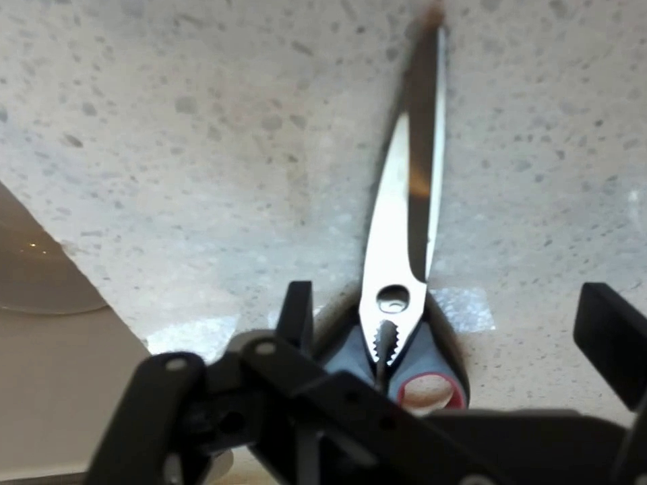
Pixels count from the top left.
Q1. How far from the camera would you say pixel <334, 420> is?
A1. 8.4 cm

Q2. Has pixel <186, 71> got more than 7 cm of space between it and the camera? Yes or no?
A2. Yes

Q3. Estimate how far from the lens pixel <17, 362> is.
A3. 42.4 cm

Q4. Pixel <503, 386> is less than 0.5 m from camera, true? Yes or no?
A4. Yes

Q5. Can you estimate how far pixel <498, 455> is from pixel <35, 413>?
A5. 41.2 cm

